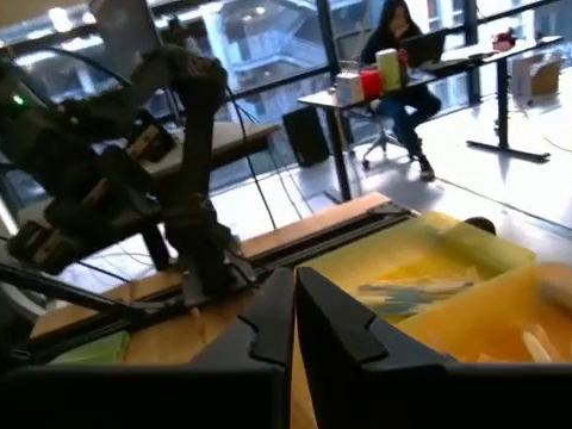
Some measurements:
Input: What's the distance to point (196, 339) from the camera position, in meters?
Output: Along the camera's viewing axis, point (196, 339) is 0.572 meters out.
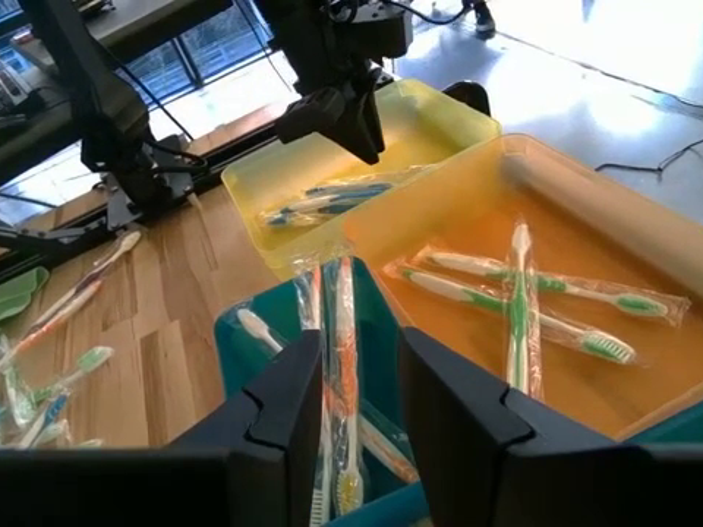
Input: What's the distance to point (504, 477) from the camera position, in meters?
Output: Along the camera's viewing axis, point (504, 477) is 0.058 meters out.
